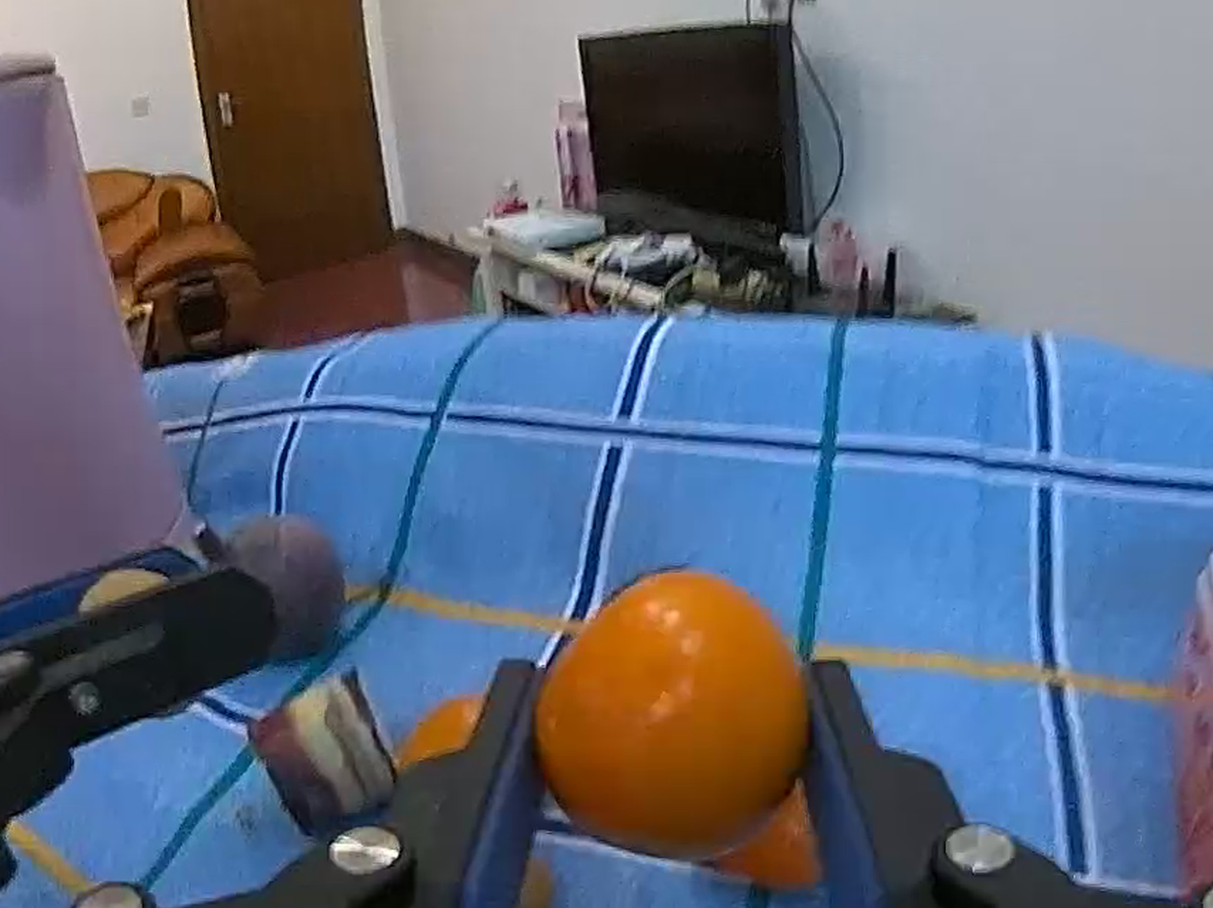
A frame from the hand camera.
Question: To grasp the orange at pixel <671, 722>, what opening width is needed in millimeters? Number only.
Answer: 33

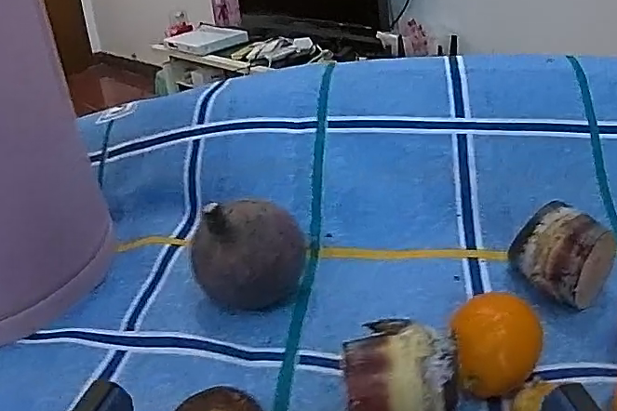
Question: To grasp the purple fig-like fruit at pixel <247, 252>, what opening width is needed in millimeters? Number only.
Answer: 50

